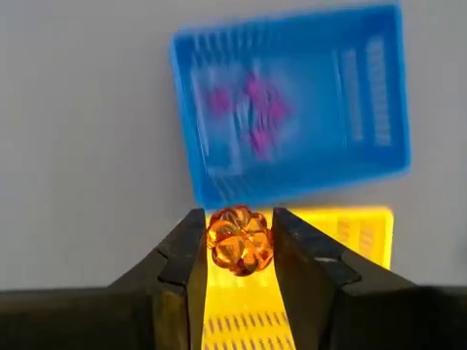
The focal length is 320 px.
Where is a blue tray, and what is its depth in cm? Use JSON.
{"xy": [290, 79], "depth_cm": 25.1}
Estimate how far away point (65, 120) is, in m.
0.23
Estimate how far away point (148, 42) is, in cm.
23.6
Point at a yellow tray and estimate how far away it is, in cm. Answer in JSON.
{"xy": [246, 322], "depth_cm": 26.4}
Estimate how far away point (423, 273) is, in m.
0.30
